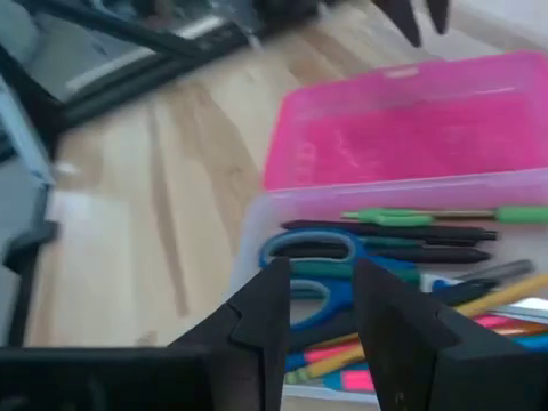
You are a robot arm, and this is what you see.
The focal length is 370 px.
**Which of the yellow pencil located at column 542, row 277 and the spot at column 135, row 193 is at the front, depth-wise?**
The yellow pencil located at column 542, row 277

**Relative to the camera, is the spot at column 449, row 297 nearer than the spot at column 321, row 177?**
Yes

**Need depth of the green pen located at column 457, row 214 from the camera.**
Around 24.9 centimetres

